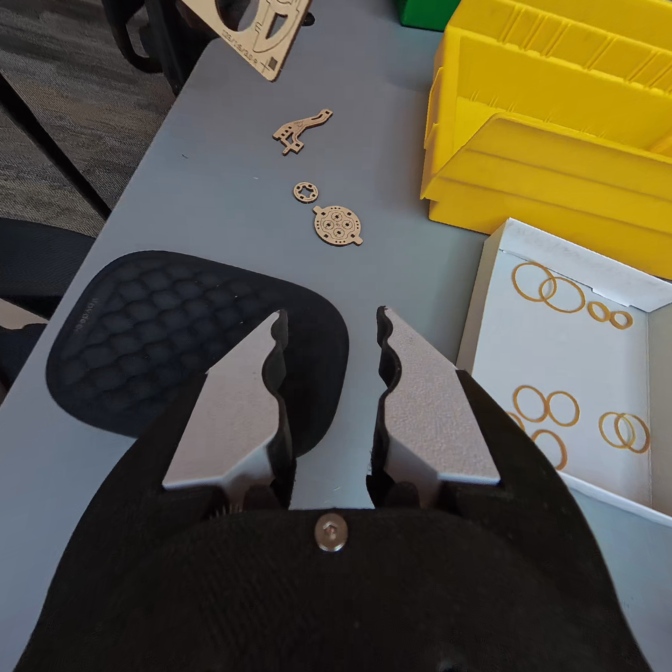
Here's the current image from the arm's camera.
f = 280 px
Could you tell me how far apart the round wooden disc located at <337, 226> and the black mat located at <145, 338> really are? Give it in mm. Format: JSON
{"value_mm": 171}

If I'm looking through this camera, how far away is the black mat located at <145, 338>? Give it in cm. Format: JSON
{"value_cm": 18.1}

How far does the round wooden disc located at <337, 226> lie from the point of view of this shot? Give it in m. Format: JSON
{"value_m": 0.247}

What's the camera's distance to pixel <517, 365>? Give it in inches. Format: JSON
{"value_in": 9.1}

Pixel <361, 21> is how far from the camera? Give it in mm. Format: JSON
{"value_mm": 358}

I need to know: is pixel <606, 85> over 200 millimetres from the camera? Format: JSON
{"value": true}

